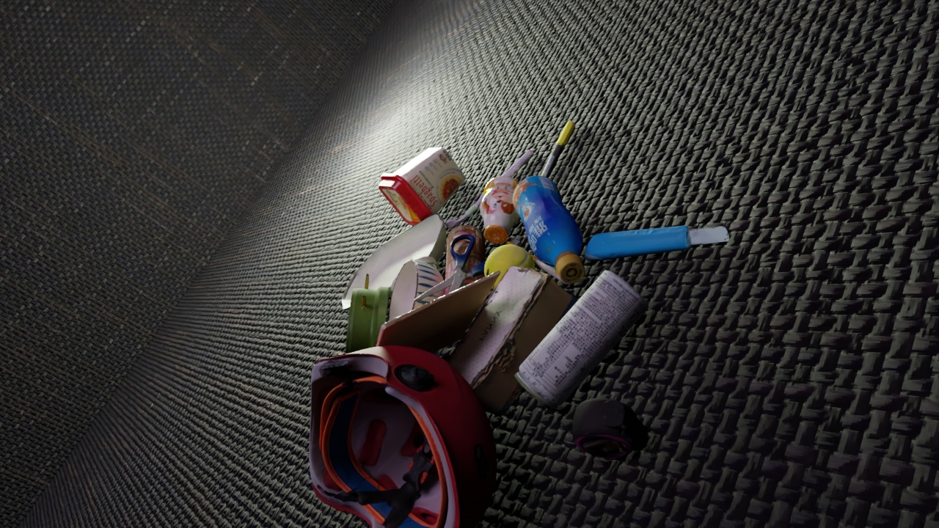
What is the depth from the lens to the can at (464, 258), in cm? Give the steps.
Edges: (466, 225), (463, 284)
Actual size across the line of sight ≈ 8.6 cm
Size in pixels = √((466 − 463)² + (284 − 225)²) = 59 px
Focal length ≈ 670 px
Distance from the camera = focal length × actual size / size in pixels = 670 × 8.6 / 59 = 97.7 cm
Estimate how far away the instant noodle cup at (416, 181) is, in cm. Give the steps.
Edges: (390, 204), (457, 165)
Actual size across the line of sight ≈ 14.3 cm
Size in pixels = √((457 − 390)² + (204 − 165)²) = 78 px
Distance from the camera = focal length × actual size / size in pixels = 670 × 14.3 / 78 = 122.8 cm
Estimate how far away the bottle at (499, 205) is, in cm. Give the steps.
Edges: (499, 176), (500, 244)
Actual size across the line of sight ≈ 10.0 cm
Size in pixels = √((500 − 499)² + (244 − 176)²) = 68 px
Distance from the camera = focal length × actual size / size in pixels = 670 × 10.0 / 68 = 98.5 cm
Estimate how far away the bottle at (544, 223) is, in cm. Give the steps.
Edges: (524, 179), (577, 282)
Actual size across the line of sight ≈ 14.6 cm
Size in pixels = √((577 − 524)² + (282 − 179)²) = 116 px
Distance from the camera = focal length × actual size / size in pixels = 670 × 14.6 / 116 = 84.3 cm
